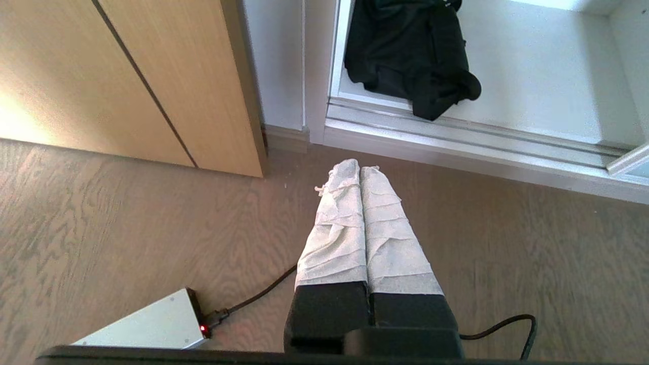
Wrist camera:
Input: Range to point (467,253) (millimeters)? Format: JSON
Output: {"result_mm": 742}
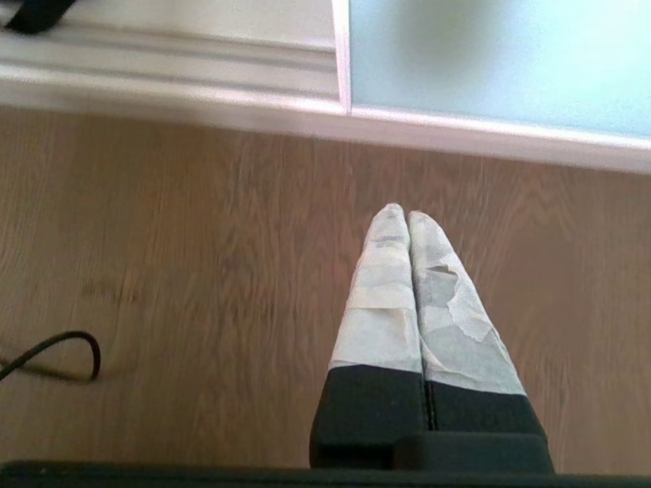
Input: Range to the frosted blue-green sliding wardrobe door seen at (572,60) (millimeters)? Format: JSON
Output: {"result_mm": 423}
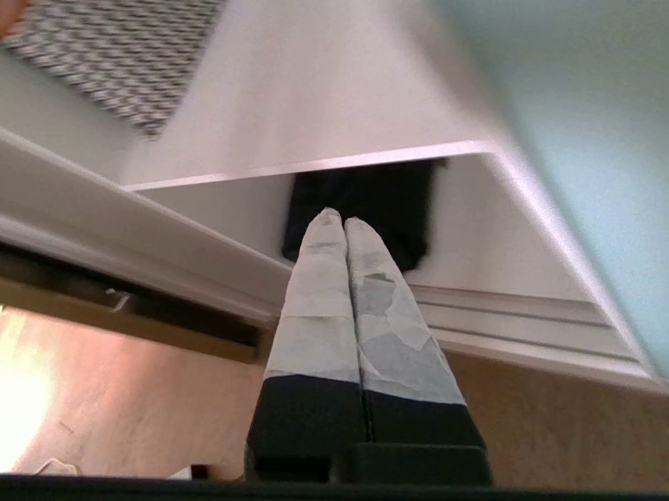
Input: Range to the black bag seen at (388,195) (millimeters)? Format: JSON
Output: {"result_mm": 882}
